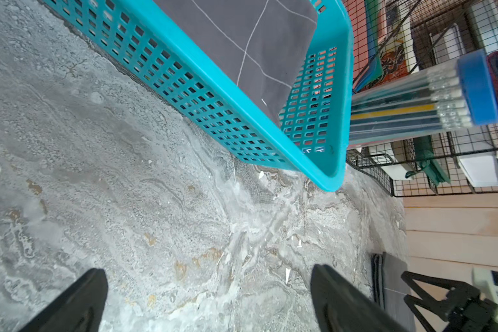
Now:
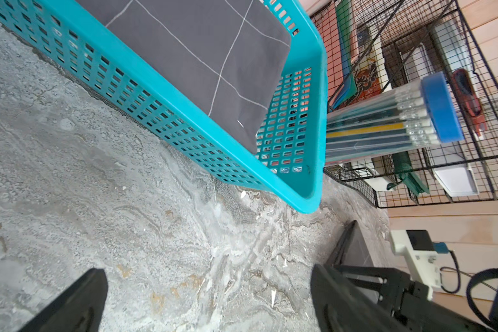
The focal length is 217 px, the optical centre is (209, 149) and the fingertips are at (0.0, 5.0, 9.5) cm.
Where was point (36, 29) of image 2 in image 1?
[70, 0]
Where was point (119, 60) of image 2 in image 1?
[158, 27]
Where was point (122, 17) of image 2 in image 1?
out of view
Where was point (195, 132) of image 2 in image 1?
[222, 106]
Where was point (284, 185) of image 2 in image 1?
[309, 162]
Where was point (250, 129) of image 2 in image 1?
[273, 108]
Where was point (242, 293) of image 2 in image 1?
[259, 268]
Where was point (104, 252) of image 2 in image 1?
[132, 220]
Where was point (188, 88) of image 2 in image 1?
[218, 60]
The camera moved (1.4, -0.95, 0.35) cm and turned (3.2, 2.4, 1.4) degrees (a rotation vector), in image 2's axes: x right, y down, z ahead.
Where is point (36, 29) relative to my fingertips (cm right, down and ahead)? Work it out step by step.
In image 1: (70, 0)
Lens distortion: small
With the camera's turn undone = (70, 0) rotated by (-3.2, -2.4, -1.4) degrees = (59, 17)
Shift in x = 59 − 36 = 23 px
Pixels from centre = 59 − 209 = -150 px
Depth = (focal length × move right − pixels from centre × move ahead) ÷ shift = (217 × 1.4 − (-150) × 0.35) ÷ 23 = (303.8 − (-52.5)) ÷ 23 = 356.3 ÷ 23 = 15.5 cm
Right of the camera ≈ -12.4 cm
Down from the camera ≈ -8.1 cm
From the fingertips = (right, down, depth) − fingertips = (-12.4, -8.1, 15.5) − (0.0, 5.0, 9.5) = (-12.4, -13.1, 6.0) cm
Between the fingers? no
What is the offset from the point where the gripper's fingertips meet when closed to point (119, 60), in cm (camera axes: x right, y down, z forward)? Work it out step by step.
In image 1: (158, 27)
Lens distortion: small
With the camera's turn undone = (158, 27) rotated by (-3.2, -2.4, -1.4) degrees = (147, 43)
Shift in x = 147 − 119 = 28 px
Pixels from centre = 147 − 209 = -62 px
Depth = (focal length × move right − pixels from centre × move ahead) ÷ shift = (217 × 1.4 − (-62) × 0.35) ÷ 28 = (303.8 − (-21.7)) ÷ 28 = 325.5 ÷ 28 = 11.6 cm
Right of the camera ≈ -4.8 cm
Down from the camera ≈ -4.5 cm
From the fingertips = (right, down, depth) − fingertips = (-4.8, -4.5, 11.6) − (0.0, 5.0, 9.5) = (-4.8, -9.5, 2.1) cm
Between the fingers? no
